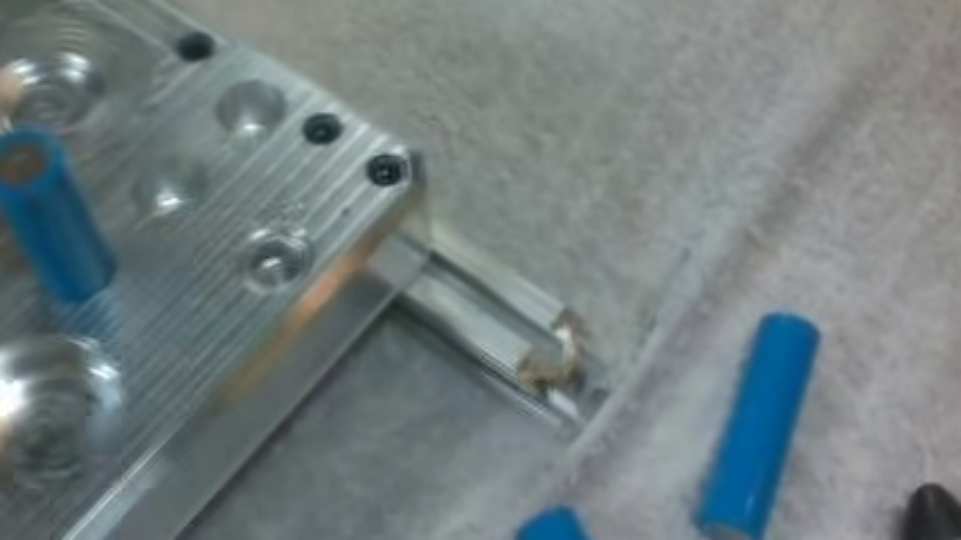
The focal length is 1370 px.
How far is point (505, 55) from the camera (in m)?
0.449
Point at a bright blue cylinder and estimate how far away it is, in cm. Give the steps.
Location: (23, 174)
Edge pixels: (15, 231), (81, 198)
Size in the image = sqrt((81 - 15)^2 + (231 - 198)^2) = 74 px
Real size ≈ 1.6 cm
Depth = focal length * real size / size in the image = 1370 * 1.6 / 74 = 29.6 cm
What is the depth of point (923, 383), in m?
0.386
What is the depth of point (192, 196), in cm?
35.3
